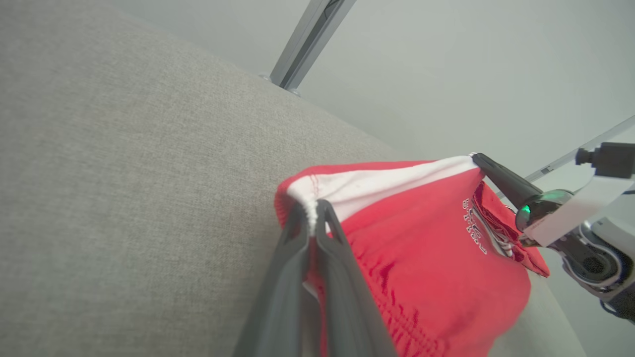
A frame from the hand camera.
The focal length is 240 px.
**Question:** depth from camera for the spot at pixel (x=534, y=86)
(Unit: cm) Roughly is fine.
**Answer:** 63 cm

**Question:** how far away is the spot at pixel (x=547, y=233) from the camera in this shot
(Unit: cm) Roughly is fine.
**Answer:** 23 cm

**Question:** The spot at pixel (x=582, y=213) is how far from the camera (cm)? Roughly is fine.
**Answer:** 20 cm

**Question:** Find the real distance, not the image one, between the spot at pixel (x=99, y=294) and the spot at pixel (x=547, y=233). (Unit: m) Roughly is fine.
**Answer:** 0.33 m

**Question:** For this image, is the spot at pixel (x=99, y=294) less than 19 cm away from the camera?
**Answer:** yep

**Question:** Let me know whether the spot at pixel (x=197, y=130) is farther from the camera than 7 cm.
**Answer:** yep

